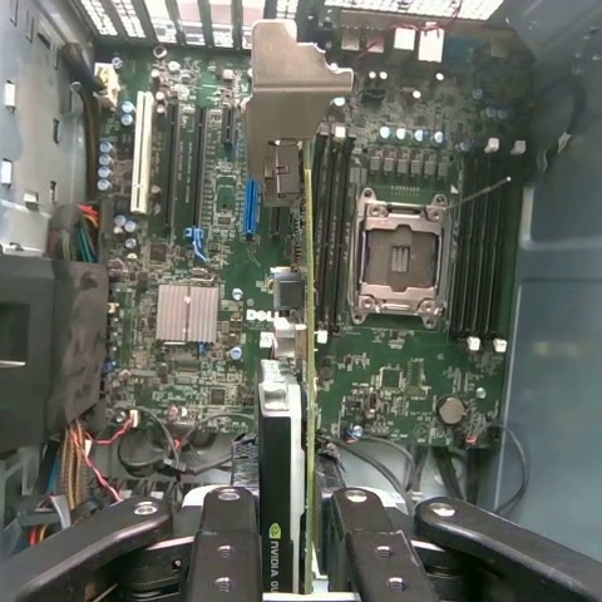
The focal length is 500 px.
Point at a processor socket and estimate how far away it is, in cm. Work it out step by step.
Pixel: (401, 241)
Opposite edges: (395, 313), (404, 204)
Apparent span = √((404 − 395)² + (313 − 204)²) = 109 px
Physical span ≈ 8.2 cm
Depth = focal length × physical span ÷ apparent span = 500 × 8.2 ÷ 109 = 37.6 cm
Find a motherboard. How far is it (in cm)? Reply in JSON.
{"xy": [418, 153], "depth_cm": 37.1}
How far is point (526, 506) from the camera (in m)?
0.346
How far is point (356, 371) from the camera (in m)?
0.381
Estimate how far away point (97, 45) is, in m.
0.357
